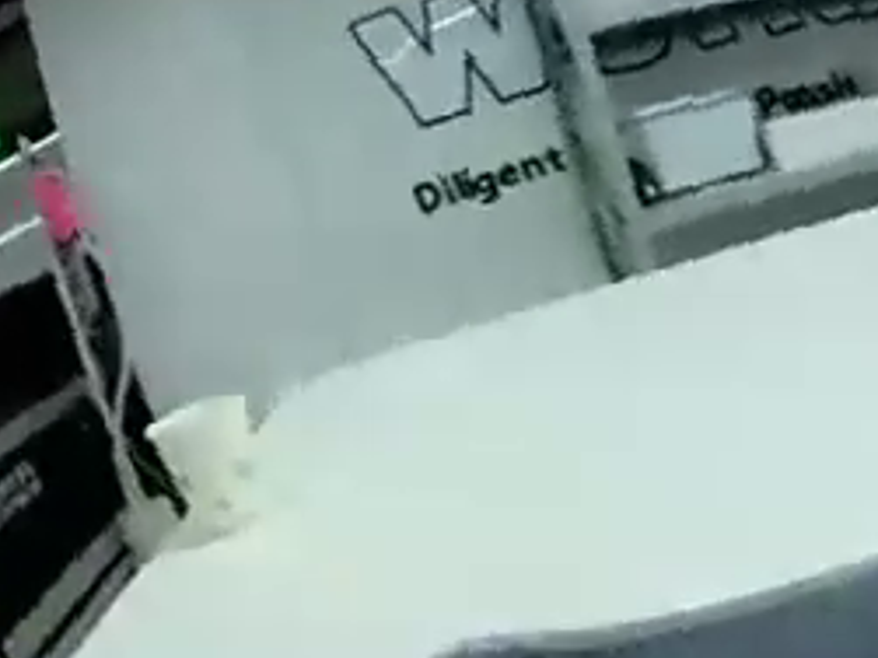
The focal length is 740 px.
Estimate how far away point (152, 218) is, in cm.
236.6
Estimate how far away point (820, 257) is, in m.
0.69
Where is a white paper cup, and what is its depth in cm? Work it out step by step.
Pixel: (208, 439)
Opposite edges: (190, 403), (244, 521)
Apparent size = √((244 − 190)² + (521 − 403)²) = 130 px
Actual size ≈ 8.7 cm
Depth = focal length × actual size ÷ apparent size = 740 × 8.7 ÷ 130 = 49.5 cm
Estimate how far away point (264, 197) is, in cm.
239.3
